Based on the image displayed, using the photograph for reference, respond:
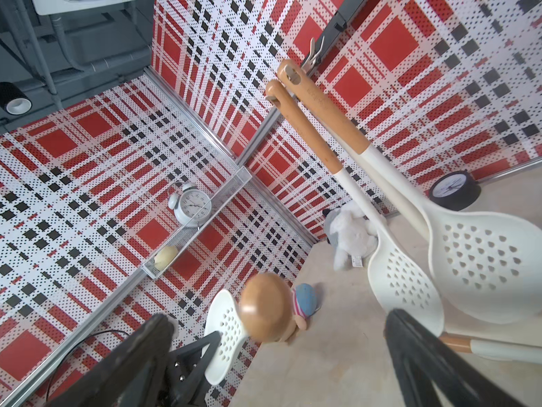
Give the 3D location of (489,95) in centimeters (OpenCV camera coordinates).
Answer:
(43.6, -20.1, 44.0)

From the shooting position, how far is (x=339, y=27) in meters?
0.455

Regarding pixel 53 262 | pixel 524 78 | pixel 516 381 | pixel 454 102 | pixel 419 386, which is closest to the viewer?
pixel 419 386

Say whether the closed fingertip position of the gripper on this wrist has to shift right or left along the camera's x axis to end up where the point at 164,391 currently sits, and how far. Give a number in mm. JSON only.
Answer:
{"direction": "left", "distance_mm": 140}

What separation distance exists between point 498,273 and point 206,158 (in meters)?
0.884

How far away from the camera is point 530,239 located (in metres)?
0.209

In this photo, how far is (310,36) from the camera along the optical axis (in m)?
0.529

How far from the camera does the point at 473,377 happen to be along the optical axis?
6.1 centimetres

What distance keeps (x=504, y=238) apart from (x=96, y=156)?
37.97 inches

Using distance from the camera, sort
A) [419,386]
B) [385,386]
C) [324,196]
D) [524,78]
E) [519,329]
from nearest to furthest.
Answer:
[419,386] < [519,329] < [385,386] < [524,78] < [324,196]

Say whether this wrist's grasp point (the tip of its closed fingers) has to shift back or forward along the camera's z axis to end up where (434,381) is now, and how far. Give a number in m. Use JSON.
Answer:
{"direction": "back", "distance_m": 0.027}

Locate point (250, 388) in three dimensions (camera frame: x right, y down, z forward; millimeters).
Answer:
(-56, 467, 625)

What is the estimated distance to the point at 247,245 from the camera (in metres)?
0.892

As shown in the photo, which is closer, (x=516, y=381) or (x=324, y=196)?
(x=516, y=381)

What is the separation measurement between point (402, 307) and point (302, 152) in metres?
0.546

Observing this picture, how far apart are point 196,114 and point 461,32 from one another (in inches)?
33.18

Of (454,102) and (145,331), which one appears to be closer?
(145,331)

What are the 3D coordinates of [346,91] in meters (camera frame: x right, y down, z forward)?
(0.191, -0.266, 0.571)

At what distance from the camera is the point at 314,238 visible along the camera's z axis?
1.020m

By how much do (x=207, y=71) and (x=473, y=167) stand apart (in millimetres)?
808

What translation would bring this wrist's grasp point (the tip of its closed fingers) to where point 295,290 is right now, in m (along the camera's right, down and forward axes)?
(0.068, 0.181, 0.557)

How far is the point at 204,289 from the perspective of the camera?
0.768 meters

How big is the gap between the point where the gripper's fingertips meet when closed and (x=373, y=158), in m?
0.208

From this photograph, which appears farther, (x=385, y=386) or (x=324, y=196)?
(x=324, y=196)

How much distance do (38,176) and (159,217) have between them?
326 millimetres

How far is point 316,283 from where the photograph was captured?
0.737 m

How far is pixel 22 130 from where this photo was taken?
0.675 metres
